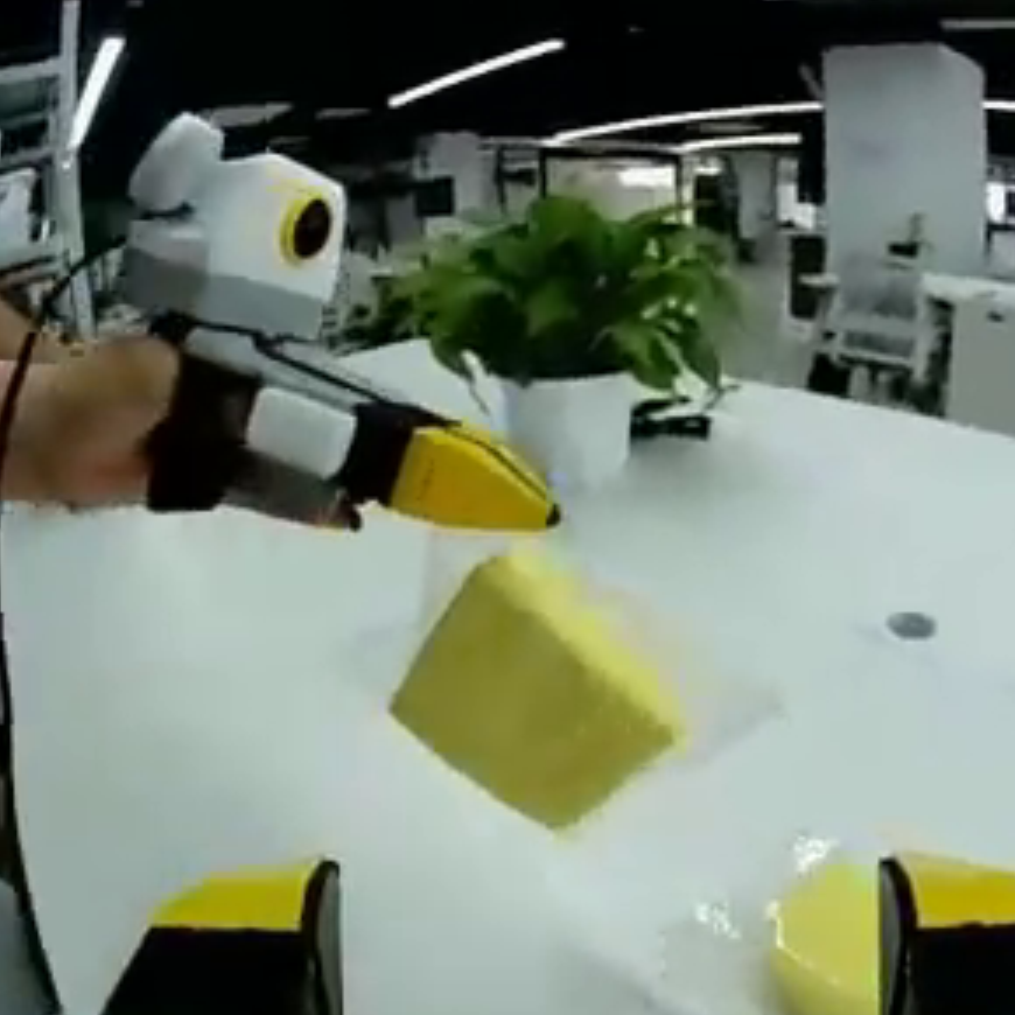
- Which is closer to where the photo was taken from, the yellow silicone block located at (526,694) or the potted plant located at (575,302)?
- The yellow silicone block
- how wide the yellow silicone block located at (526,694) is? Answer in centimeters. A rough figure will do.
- About 8 centimeters
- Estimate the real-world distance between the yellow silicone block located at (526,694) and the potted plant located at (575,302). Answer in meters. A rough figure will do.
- About 0.57 meters
